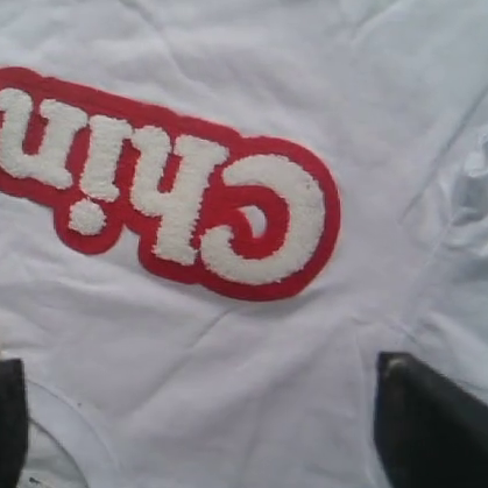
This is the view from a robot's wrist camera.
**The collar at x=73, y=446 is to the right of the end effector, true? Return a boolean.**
false

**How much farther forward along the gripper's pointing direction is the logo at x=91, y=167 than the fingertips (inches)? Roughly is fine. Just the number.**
8

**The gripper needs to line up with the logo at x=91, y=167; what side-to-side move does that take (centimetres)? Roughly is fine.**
left by 6

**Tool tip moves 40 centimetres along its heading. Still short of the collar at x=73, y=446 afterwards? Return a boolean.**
false

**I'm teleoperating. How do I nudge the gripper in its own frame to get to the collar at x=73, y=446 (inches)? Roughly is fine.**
left by 3 / down by 6 / forward by 6

